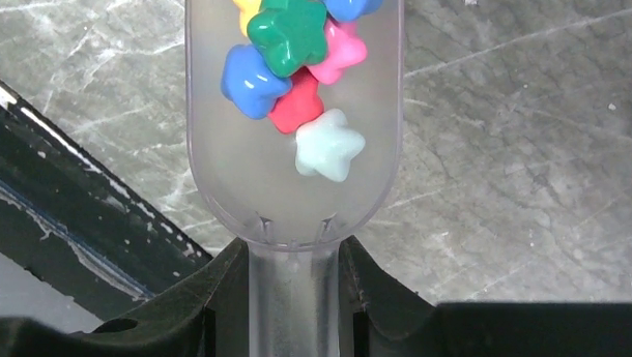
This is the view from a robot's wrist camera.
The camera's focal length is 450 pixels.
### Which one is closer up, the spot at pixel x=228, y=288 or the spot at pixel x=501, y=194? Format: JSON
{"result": "spot at pixel x=228, y=288"}

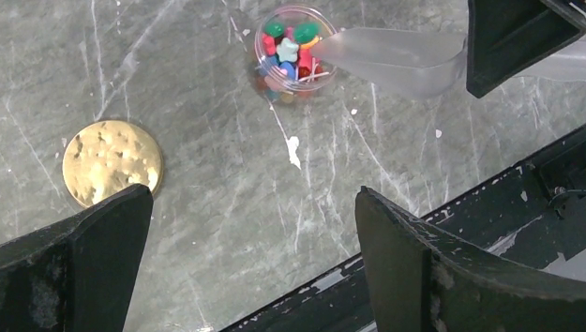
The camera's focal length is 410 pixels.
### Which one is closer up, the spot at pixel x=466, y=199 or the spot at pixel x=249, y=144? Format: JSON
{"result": "spot at pixel x=249, y=144"}

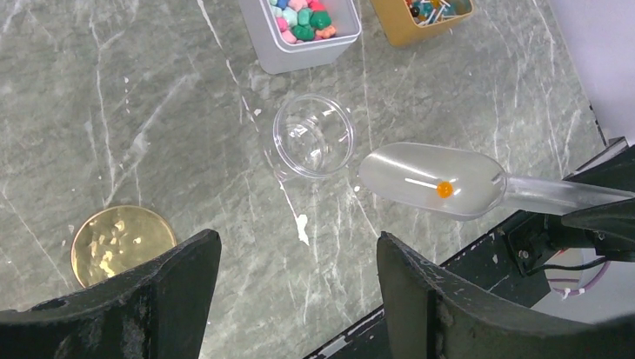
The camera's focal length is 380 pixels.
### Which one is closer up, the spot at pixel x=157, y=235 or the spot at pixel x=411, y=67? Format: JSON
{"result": "spot at pixel x=157, y=235"}

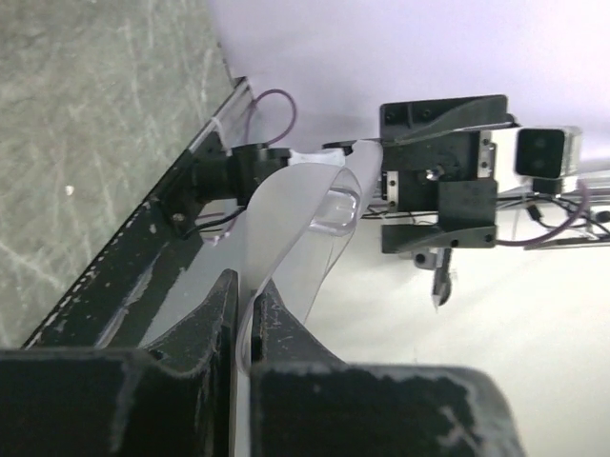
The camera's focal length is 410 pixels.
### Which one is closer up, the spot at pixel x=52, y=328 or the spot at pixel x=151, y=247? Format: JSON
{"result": "spot at pixel x=52, y=328"}

